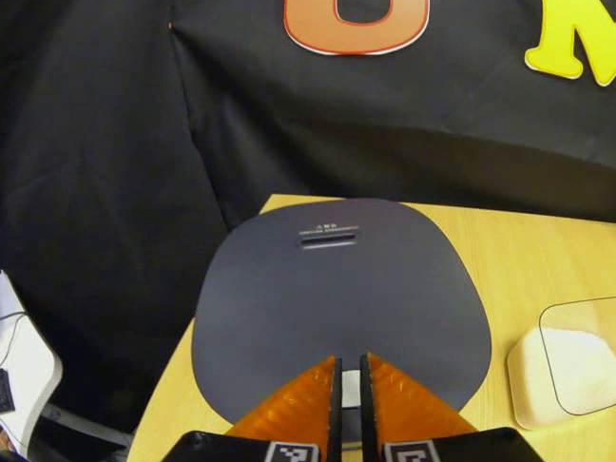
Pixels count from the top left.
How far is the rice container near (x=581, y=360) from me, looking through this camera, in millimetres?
Close to 218 mm.
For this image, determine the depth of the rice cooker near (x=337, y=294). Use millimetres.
Estimated at 221 mm.
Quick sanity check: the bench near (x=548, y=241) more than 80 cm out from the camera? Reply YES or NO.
NO
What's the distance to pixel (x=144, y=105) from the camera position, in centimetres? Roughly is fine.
56 cm from the camera.
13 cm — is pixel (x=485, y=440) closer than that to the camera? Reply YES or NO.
YES
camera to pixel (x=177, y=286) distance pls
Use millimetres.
About 825 mm from the camera.
